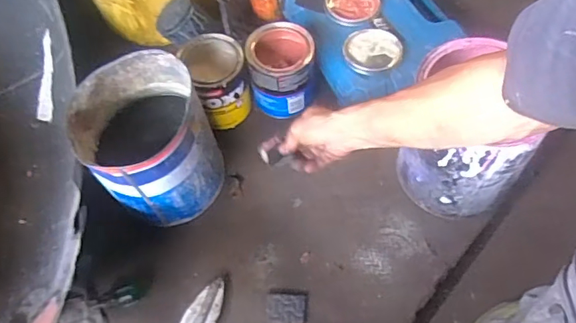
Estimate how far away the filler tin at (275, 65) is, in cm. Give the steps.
Edge pixels: (279, 21), (279, 119)
Real size ≈ 15.7 cm
Size in pixels = 119 - 21 = 98 px
Focal length ≈ 490 px
Distance from the camera = focal length * real size / size in pixels = 490 * 15.7 / 98 = 78.5 cm
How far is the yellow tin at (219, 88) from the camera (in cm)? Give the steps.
Edge pixels: (200, 35), (243, 123)
Real size ≈ 15.7 cm
Size in pixels = sqrt((243 - 200)^2 + (123 - 35)^2) = 98 px
Distance from the camera = focal length * real size / size in pixels = 490 * 15.7 / 98 = 78.5 cm
